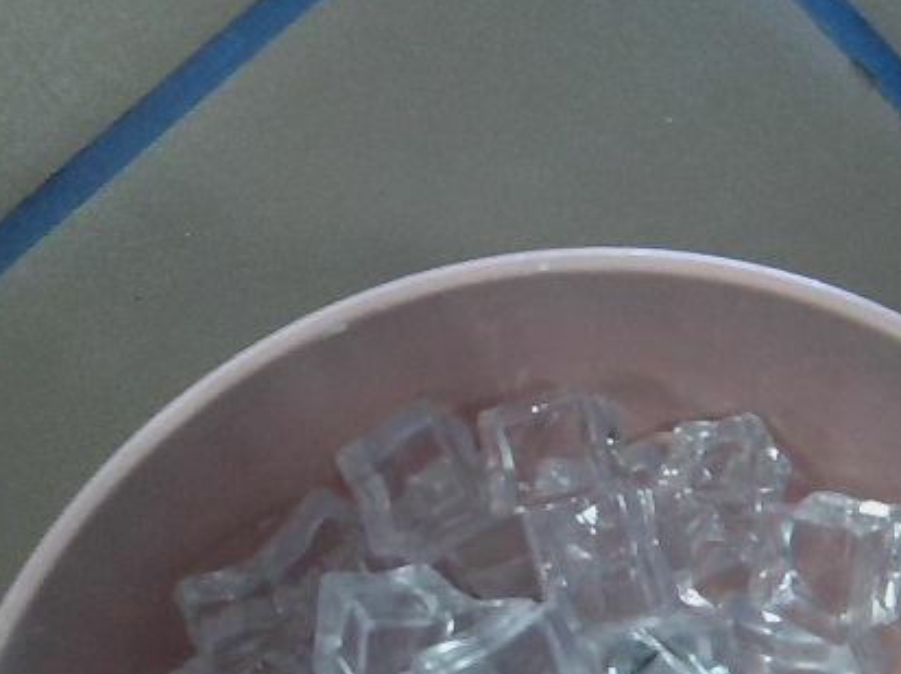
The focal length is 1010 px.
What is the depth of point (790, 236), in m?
0.252
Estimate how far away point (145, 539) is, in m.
0.165
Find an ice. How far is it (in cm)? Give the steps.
Pixel: (550, 448)
Edge pixels: (490, 461), (616, 435)
Size in pixels = sqrt((616 - 490)^2 + (461 - 435)^2) = 129 px
True size: about 2.5 cm
Depth = focal length * true size / size in pixels = 1010 * 2.5 / 129 = 19.6 cm
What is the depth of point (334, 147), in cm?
25.0
